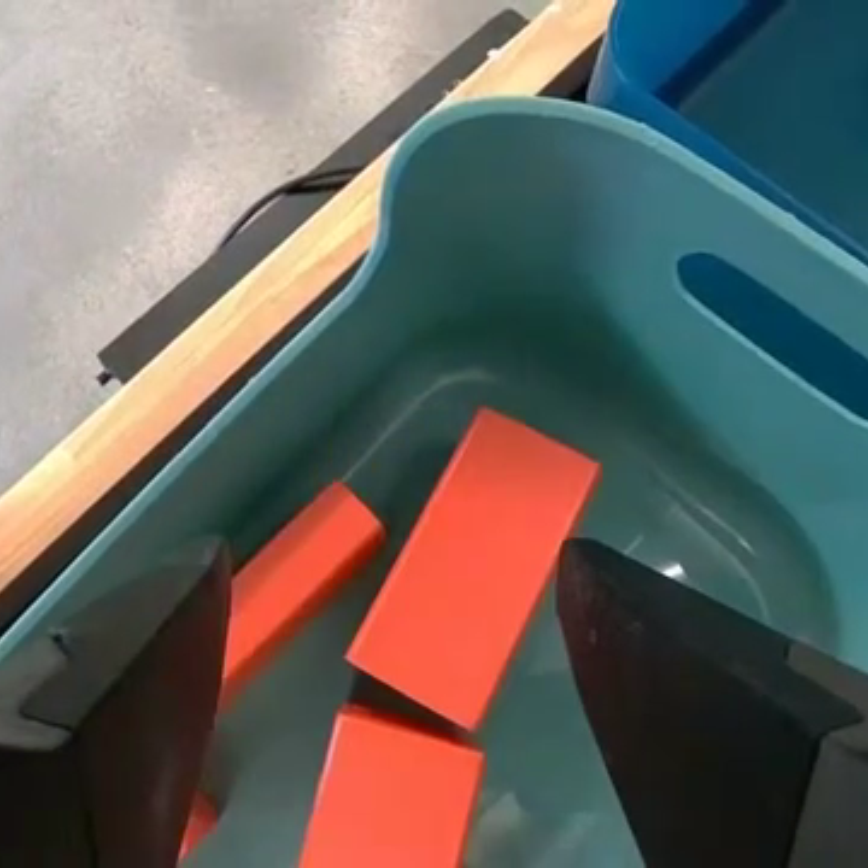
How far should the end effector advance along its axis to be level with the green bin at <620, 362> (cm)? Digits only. 7.6
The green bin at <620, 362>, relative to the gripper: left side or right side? right
